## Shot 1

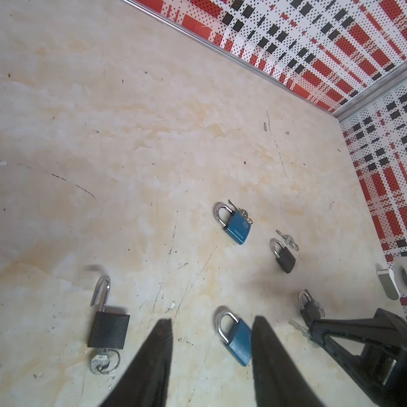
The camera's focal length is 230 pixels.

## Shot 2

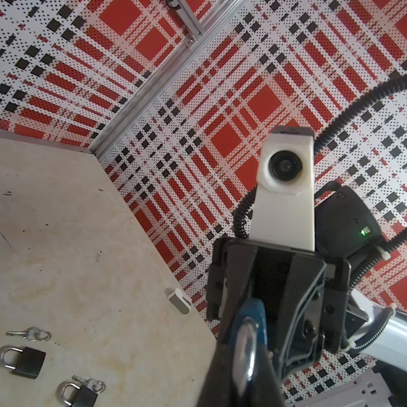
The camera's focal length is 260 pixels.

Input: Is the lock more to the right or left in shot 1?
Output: Right
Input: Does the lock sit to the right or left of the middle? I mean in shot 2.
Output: Left
